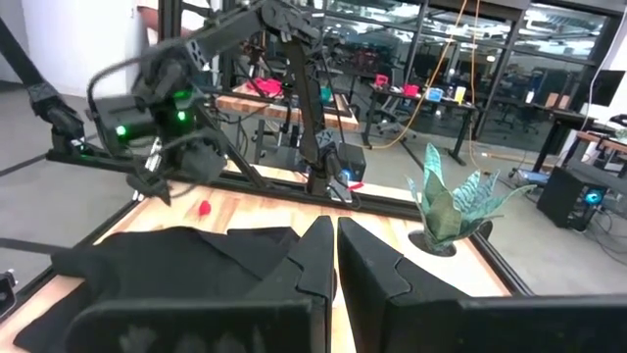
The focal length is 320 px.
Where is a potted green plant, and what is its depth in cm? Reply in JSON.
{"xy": [456, 210], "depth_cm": 44.6}
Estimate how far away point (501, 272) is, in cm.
61.6
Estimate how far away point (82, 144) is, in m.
0.76
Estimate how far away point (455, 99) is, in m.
4.00
